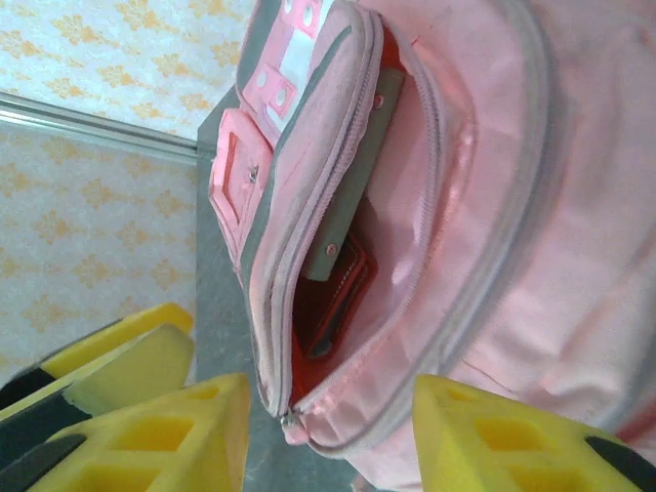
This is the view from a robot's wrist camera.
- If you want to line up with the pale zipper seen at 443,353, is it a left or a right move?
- Right
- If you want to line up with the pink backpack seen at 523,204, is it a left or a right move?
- Right
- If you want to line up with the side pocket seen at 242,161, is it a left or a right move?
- Left
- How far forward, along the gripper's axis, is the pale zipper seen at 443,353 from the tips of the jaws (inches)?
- ~2.4 in
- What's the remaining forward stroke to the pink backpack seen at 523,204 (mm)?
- ~73 mm
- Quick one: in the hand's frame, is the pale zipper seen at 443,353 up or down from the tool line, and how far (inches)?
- Down 1.7 in
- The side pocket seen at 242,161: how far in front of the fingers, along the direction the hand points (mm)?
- ~313 mm
